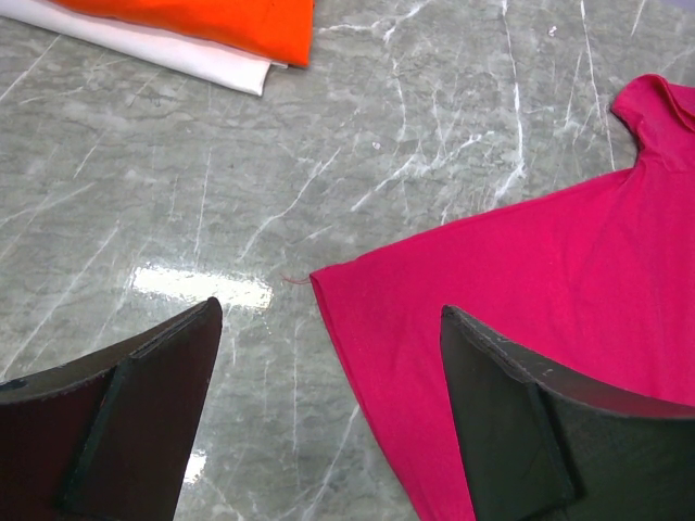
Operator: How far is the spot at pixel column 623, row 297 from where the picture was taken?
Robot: Approximately 40.2 centimetres
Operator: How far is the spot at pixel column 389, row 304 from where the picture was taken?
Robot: Approximately 35.3 centimetres
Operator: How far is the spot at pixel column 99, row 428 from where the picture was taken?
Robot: Approximately 7.8 centimetres
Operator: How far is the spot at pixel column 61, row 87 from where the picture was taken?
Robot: Approximately 33.1 centimetres
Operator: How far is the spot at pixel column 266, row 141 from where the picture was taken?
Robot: Approximately 36.0 centimetres
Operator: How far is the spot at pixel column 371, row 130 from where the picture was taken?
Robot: Approximately 38.4 centimetres
